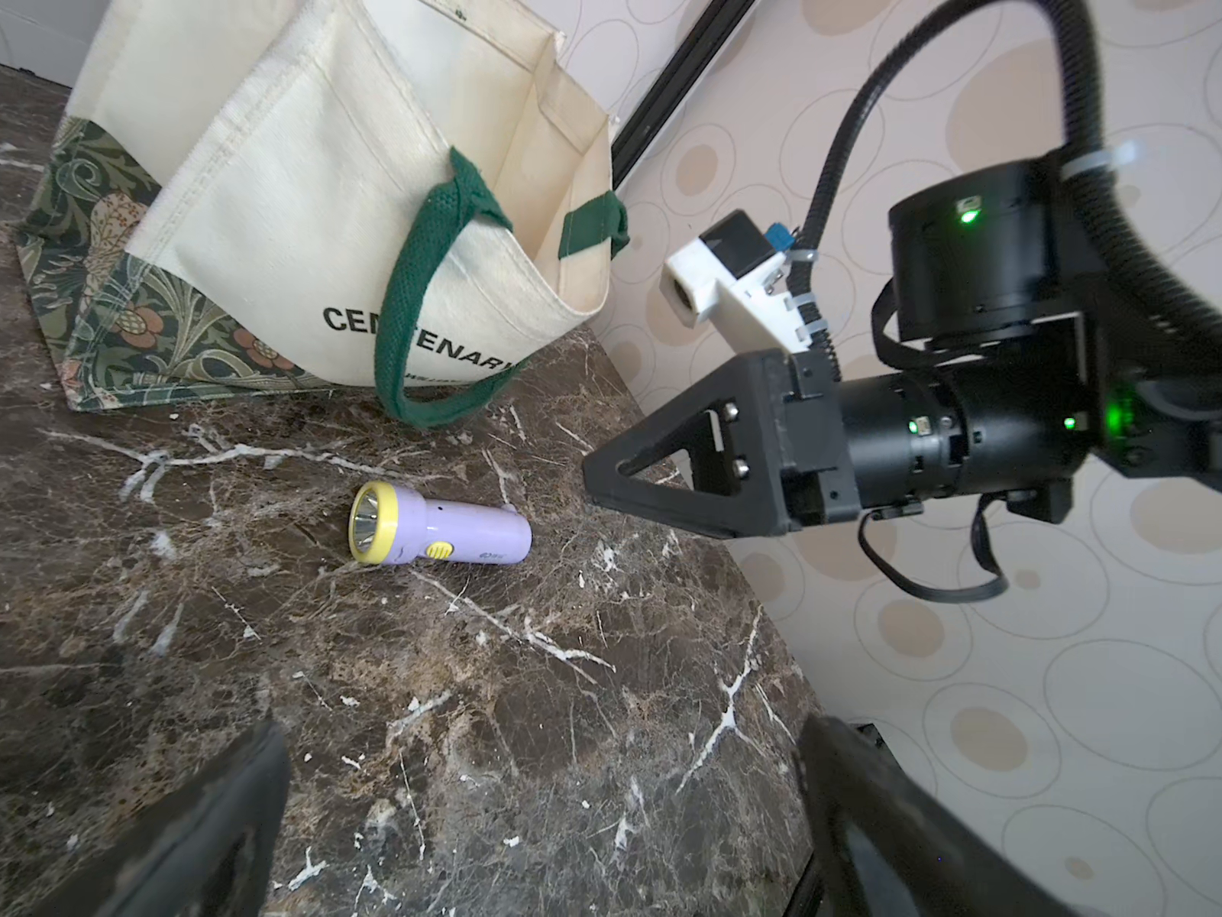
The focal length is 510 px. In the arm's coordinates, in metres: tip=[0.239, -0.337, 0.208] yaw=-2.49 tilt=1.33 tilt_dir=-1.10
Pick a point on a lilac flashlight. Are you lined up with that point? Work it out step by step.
Lilac flashlight: at (403, 526)
Going straight down, the gripper lands at: (243, 896)
Offset right in the image ≈ 0.014 m
Offset up in the image ≈ 0.153 m
Image right, in the arm's axes = (cos(yaw), sin(yaw)) = (cos(-2.49), sin(-2.49)) = (-0.795, -0.606)
Image up, in the arm's axes = (-sin(yaw), cos(yaw)) = (0.606, -0.795)
Move = offset right × image right + offset up × image up = 0.014 × (-0.795, -0.606) + 0.153 × (0.606, -0.795) = (0.082, -0.130) m
New position = tip + move = (0.239, -0.337) + (0.082, -0.130) = (0.321, -0.467) m
Distance to move = √(0.082² + (-0.130)²) = 0.154 m
Lined up (within 0.02 m)? 0.154 ≥ 0.02, so no
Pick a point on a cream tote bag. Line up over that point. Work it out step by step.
Cream tote bag: at (327, 205)
Going straight down, the gripper lands at: (243, 896)
Offset right in the image ≈ -0.087 m, after correcting for the viewing angle (in raw pixels, the point is right of the landing spot)
Offset up in the image ≈ 0.192 m
Image right, in the arm's axes = (cos(yaw), sin(yaw)) = (cos(-2.49), sin(-2.49)) = (-0.795, -0.606)
Image up, in the arm's axes = (-sin(yaw), cos(yaw)) = (0.606, -0.795)
Move = offset right × image right + offset up × image up = -0.087 × (-0.795, -0.606) + 0.192 × (0.606, -0.795) = (0.186, -0.100) m
New position = tip + move = (0.239, -0.337) + (0.186, -0.100) = (0.425, -0.437) m
Distance to move = √(0.186² + (-0.100)²) = 0.211 m
Lined up before moving (within 0.02 m)? 0.211 ≥ 0.02, so no
